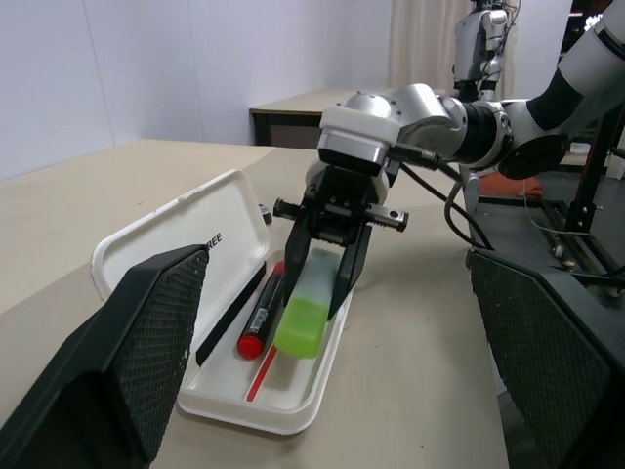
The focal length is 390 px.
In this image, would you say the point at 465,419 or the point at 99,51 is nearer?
the point at 465,419

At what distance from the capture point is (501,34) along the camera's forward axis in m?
1.28

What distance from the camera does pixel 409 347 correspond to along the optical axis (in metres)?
0.27

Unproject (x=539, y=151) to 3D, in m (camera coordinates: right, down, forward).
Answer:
(0.231, -0.089, 0.387)

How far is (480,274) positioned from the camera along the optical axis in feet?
0.32

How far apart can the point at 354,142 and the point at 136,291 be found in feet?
0.68

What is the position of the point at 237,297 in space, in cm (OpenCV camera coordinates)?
(-5.8, 4.5, 30.0)

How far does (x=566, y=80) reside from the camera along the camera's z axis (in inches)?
13.35

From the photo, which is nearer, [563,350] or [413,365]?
[563,350]

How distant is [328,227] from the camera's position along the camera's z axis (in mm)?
281

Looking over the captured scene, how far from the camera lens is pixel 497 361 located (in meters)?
0.09

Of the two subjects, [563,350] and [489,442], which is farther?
[489,442]

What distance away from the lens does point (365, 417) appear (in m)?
0.22

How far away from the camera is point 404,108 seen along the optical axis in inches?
13.30

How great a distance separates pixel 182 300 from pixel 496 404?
0.739ft

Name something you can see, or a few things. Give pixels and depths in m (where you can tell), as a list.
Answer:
- green marker [305,316]: 0.246 m
- dark pen [229,314]: 0.290 m
- pale curtain [420,38]
- red marker [262,311]: 0.284 m

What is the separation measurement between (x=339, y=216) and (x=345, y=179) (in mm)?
27

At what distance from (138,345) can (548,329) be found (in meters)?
0.07
